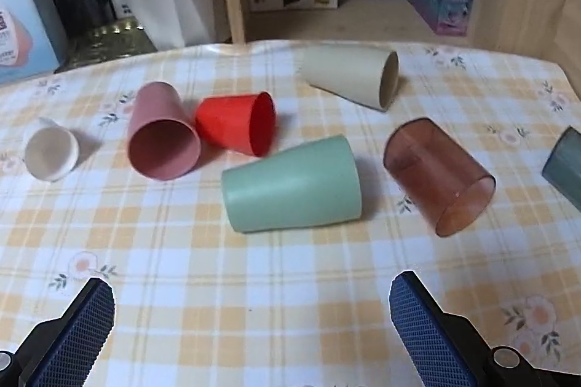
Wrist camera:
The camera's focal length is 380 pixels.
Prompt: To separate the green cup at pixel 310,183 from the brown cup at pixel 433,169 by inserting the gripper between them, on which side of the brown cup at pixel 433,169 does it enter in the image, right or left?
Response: left

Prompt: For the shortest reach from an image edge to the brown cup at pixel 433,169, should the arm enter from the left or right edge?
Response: right

